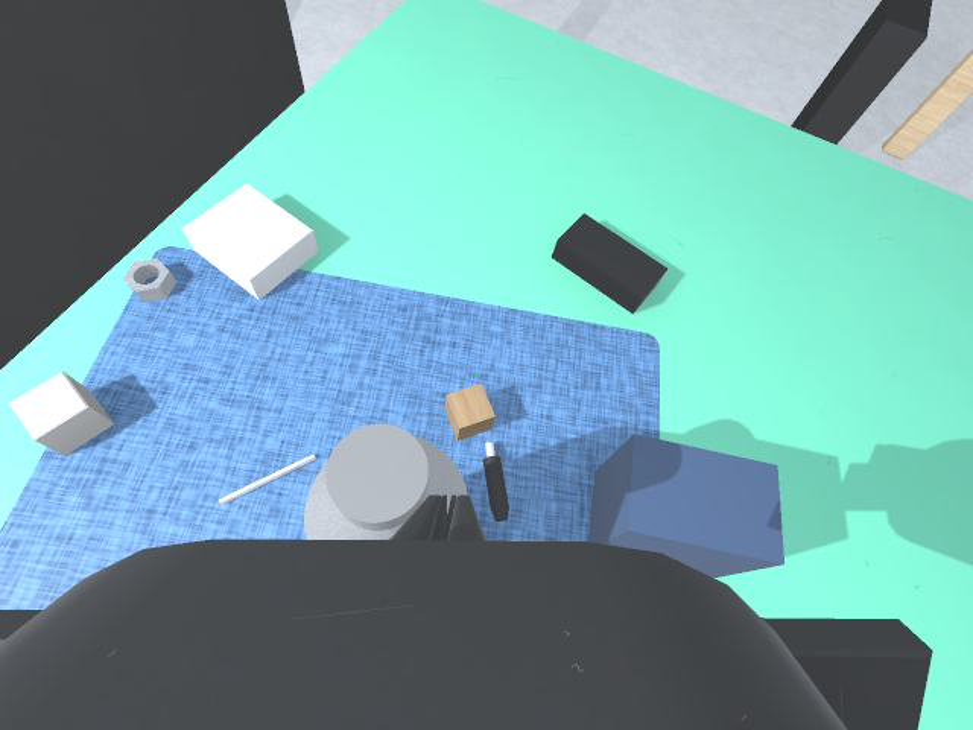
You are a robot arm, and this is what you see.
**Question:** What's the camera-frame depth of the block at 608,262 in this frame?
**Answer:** About 408 mm

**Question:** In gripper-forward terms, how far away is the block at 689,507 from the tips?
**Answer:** About 155 mm

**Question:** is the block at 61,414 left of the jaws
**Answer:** Yes

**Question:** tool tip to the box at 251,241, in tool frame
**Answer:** Left: 166 mm, up: 62 mm, forward: 283 mm

